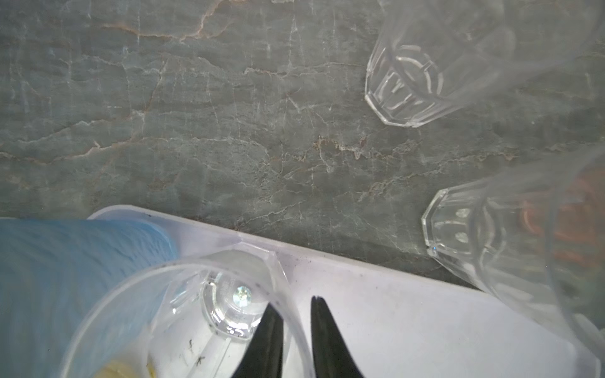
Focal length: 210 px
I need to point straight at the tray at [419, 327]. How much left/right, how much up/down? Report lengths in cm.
right: 9.1 centimeters; down: 7.0 centimeters
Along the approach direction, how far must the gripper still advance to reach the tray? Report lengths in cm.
3.7 centimeters
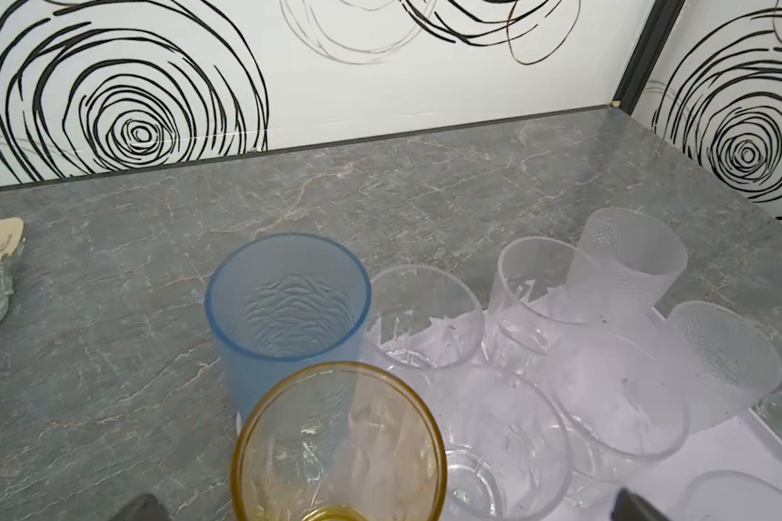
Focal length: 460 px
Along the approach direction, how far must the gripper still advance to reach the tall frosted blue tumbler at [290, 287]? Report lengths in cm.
17.3 centimeters
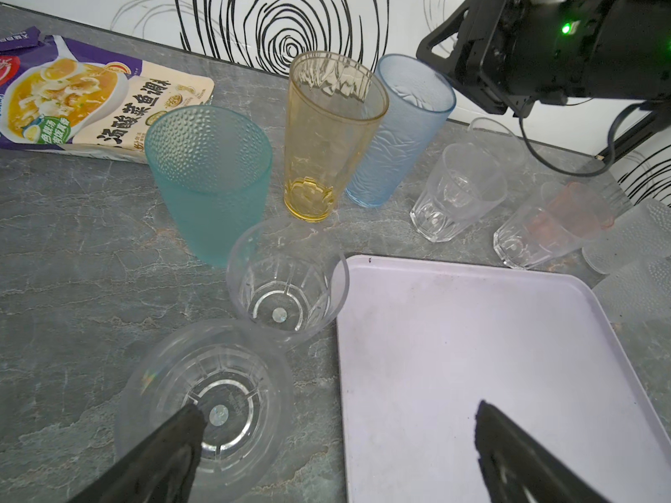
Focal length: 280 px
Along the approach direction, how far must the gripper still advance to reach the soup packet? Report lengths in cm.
26.0 centimeters
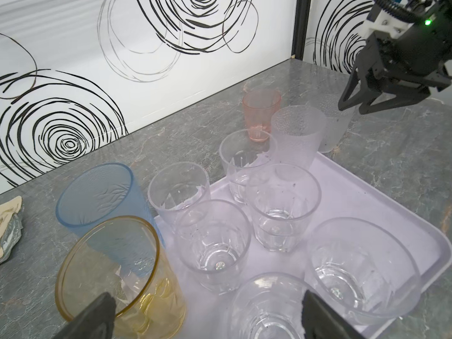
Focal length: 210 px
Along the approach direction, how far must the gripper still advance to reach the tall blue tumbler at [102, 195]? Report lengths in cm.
16.3 centimeters
